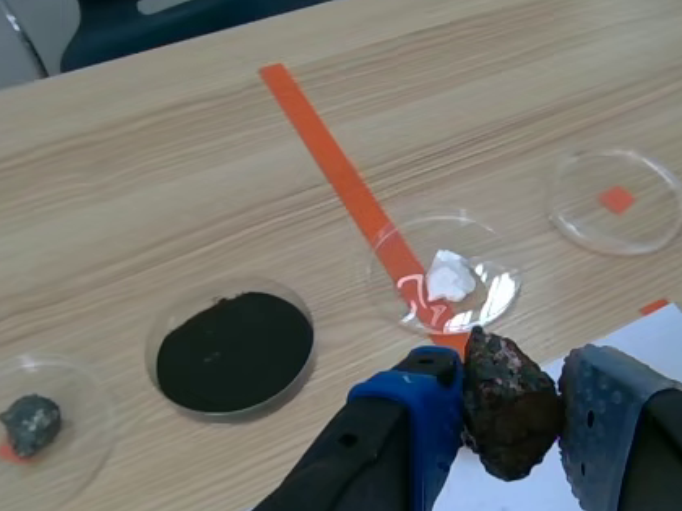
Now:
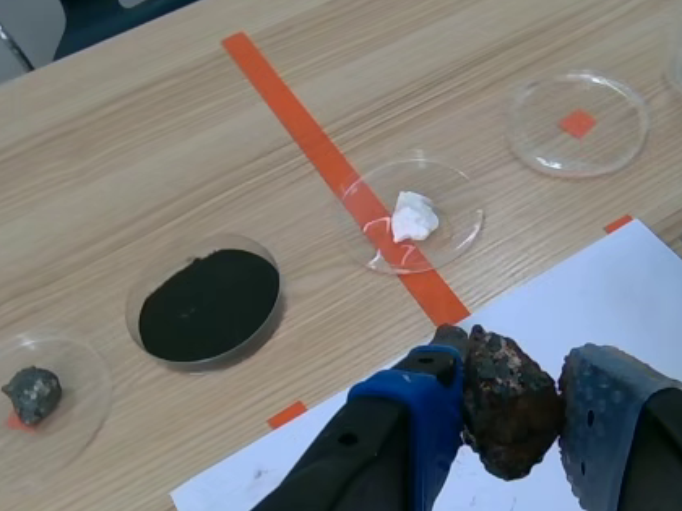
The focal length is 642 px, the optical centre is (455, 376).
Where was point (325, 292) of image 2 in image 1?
[353, 345]
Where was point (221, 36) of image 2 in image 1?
[258, 65]
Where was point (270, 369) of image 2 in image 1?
[290, 421]
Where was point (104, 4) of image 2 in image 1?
[122, 7]
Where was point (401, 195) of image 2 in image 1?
[439, 253]
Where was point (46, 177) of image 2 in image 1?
[62, 188]
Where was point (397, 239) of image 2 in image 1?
[431, 298]
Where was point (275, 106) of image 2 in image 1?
[310, 143]
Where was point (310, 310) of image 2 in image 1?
[336, 363]
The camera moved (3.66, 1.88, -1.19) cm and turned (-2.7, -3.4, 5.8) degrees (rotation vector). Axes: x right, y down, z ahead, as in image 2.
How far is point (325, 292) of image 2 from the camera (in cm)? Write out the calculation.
Same point in image 1: (353, 345)
Lens distortion: small
With the camera's turn undone = (353, 345) rotated by (2.7, 3.4, -5.8) degrees = (387, 324)
Shift in x = 387 − 325 = 62 px
Pixels from centre = 387 − 455 = -68 px
Depth = (focal length × move right − pixels from centre × move ahead) ÷ shift = (642 × 3.66 − (-68) × (-1.19)) ÷ 62 = (2349.72 − 80.92) ÷ 62 = 2268.8 ÷ 62 = 36.6 cm
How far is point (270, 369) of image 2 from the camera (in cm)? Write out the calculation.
Same point in image 1: (290, 421)
Lens distortion: small
With the camera's turn undone = (290, 421) rotated by (2.7, 3.4, -5.8) degrees = (334, 405)
Shift in x = 334 − 270 = 64 px
Pixels from centre = 334 − 455 = -121 px
Depth = (focal length × move right − pixels from centre × move ahead) ÷ shift = (642 × 3.66 − (-121) × (-1.19)) ÷ 64 = (2349.72 − 143.99) ÷ 64 = 2205.73 ÷ 64 = 34.5 cm
